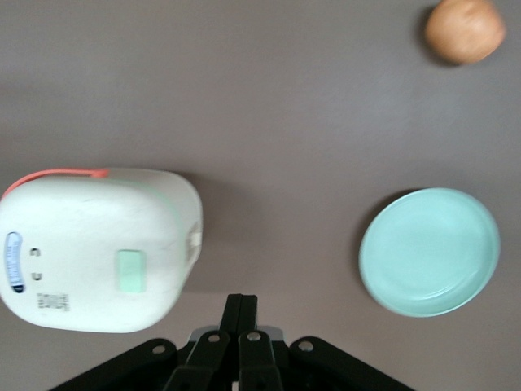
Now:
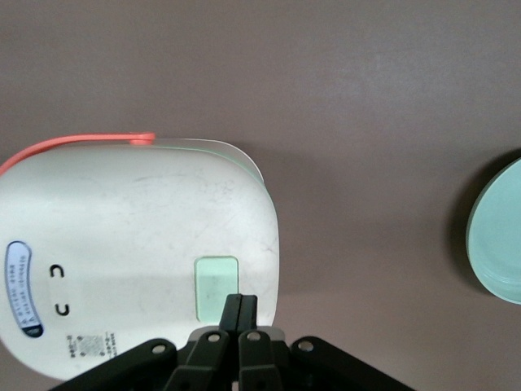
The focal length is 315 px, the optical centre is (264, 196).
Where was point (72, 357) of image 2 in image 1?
[41, 308]
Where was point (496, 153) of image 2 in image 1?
[389, 192]
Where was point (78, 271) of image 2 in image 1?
[47, 253]
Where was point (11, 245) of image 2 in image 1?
[10, 234]
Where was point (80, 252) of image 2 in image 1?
[49, 242]
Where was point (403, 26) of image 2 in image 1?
[312, 94]
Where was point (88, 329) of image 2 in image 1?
[51, 290]
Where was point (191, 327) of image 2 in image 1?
[114, 294]
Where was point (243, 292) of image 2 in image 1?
[147, 275]
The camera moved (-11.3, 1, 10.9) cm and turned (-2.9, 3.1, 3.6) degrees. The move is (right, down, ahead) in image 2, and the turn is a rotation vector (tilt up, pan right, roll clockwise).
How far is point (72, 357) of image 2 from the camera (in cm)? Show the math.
Same point in image 1: (41, 308)
Lens distortion: small
With the camera's turn undone = (41, 308) rotated by (2.9, -3.1, -3.6) degrees = (26, 309)
Shift in y = 309 − 357 = -48 px
Pixels from centre = 309 − 196 = 113 px
Depth = (focal length × move down − pixels from centre × move ahead) ÷ shift = (315 × 1 − 113 × 10.9) ÷ (-48) = (315 − 1231.7) ÷ (-48) = -916.7 ÷ (-48) = 19.1 cm
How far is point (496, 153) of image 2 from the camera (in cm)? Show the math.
Same point in image 1: (389, 192)
Lens distortion: small
With the camera's turn undone = (389, 192) rotated by (2.9, -3.1, -3.6) degrees = (369, 169)
Shift in x = 369 − 496 = -127 px
Pixels from centre = 369 − 264 = 105 px
Depth = (focal length × move right − pixels from centre × move ahead) ÷ shift = (315 × (-11.3) − 105 × 10.9) ÷ (-127) = (-3559.5 − 1144.5) ÷ (-127) = -4704 ÷ (-127) = 37.0 cm
